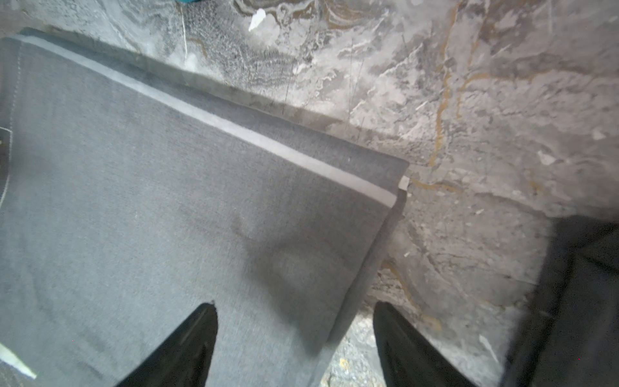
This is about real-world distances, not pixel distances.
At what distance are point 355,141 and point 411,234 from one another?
0.054m

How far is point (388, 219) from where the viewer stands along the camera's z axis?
111 millimetres

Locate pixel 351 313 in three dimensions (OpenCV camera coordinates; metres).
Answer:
(0.028, 0.062, 0.118)

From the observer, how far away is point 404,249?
0.113 meters

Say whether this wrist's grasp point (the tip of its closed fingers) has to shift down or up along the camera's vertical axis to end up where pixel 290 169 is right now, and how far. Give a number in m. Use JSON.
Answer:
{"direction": "up", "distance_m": 0.062}

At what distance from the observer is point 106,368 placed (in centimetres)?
14.5

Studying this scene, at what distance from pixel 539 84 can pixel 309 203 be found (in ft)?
0.382

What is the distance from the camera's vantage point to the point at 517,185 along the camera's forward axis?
0.330 ft

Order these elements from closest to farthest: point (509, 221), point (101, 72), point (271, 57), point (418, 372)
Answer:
point (418, 372) < point (509, 221) < point (271, 57) < point (101, 72)

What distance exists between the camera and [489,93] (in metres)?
0.102

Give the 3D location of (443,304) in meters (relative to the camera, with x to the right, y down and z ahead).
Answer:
(0.072, 0.053, 0.110)

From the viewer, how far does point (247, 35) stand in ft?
0.427

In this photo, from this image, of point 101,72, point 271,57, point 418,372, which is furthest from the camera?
point 101,72

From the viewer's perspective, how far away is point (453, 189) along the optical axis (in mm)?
107

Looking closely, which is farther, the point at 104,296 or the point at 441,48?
the point at 104,296

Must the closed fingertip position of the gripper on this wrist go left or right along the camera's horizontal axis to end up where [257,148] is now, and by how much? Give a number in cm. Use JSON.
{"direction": "left", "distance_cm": 2.5}

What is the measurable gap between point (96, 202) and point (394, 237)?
186mm

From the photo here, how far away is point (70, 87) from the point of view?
0.506ft

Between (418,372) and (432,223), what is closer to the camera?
(418,372)

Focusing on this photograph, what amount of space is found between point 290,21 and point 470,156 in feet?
0.384

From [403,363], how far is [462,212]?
0.070 m

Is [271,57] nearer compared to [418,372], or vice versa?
[418,372]

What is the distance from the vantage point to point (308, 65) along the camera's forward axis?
122 millimetres

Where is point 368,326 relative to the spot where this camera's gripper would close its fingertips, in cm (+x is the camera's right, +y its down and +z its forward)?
(3.7, 1.8, 2.4)

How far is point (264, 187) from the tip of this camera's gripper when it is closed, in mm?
63

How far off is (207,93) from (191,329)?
120 mm

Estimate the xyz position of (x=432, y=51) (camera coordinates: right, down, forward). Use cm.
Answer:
(6.5, -6.5, 10.7)
